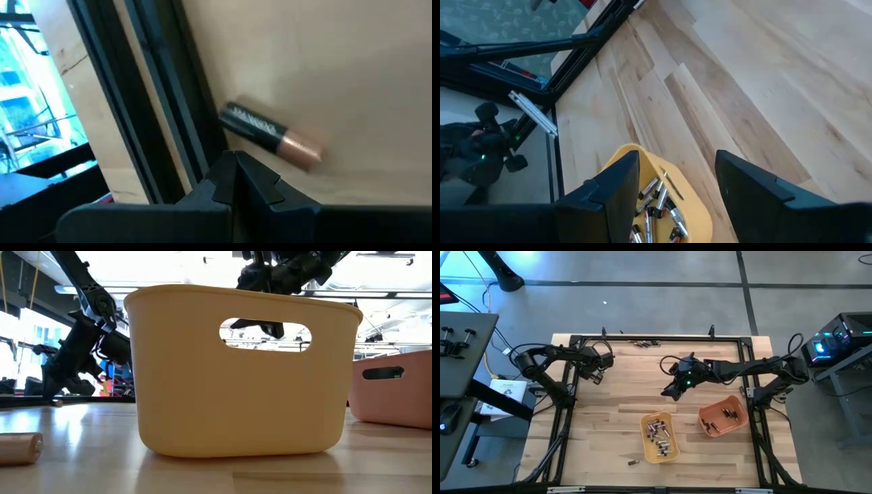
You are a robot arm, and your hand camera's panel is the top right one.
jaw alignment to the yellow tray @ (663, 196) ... left by 0.6 cm, then down by 13.6 cm
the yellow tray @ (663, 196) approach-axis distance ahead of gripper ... 13.7 cm
